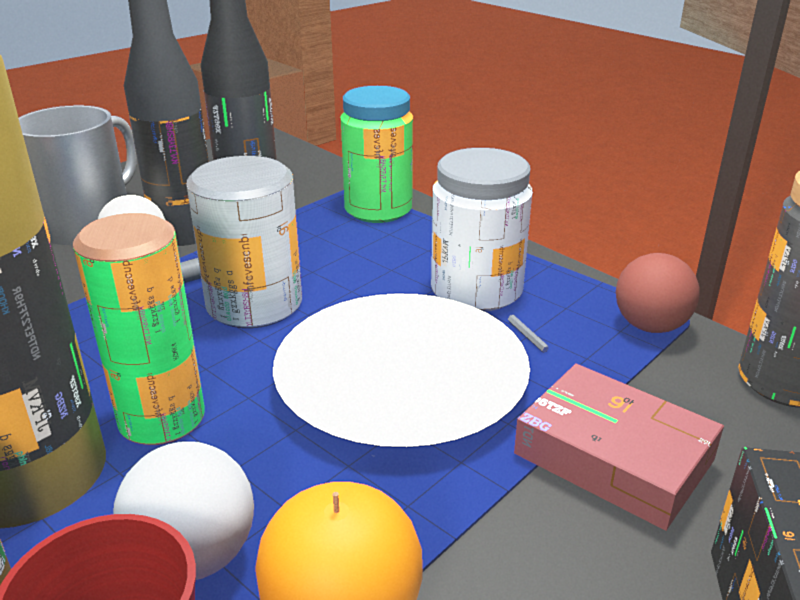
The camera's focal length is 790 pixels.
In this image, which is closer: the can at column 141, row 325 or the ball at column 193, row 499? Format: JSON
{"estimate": "ball"}
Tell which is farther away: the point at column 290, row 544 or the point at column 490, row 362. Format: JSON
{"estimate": "point at column 490, row 362"}
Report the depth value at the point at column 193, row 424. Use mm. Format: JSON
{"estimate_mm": 483}
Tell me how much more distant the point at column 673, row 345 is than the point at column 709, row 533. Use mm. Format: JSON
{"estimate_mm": 150}
